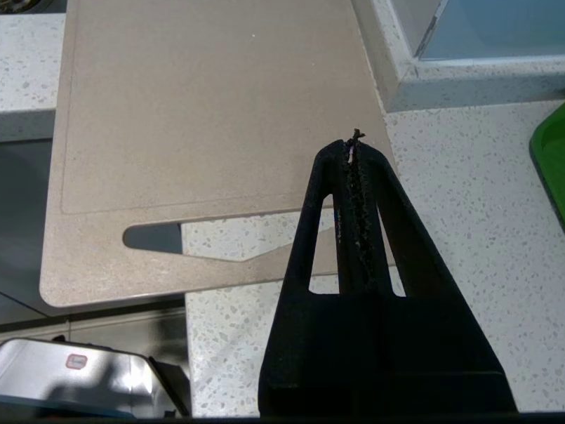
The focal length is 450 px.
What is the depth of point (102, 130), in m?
0.322
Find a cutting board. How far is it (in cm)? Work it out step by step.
Location: (216, 82)
Endpoints: (56, 113), (379, 110)
Size in pixels = √((379 − 56)² + (113 − 110)²) = 323 px
Physical size ≈ 24.4 cm
Distance from the camera = focal length × physical size / size in pixels = 450 × 24.4 / 323 = 34.0 cm
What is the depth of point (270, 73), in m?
0.369
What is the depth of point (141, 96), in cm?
34.0
